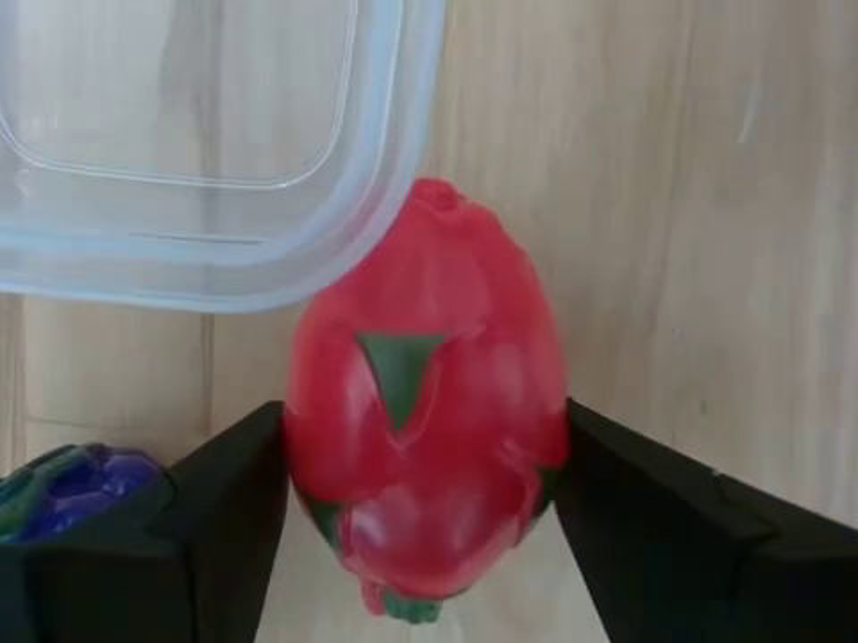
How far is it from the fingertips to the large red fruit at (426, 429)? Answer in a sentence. Right now, the large red fruit at (426, 429) is 26 mm from the gripper tips.
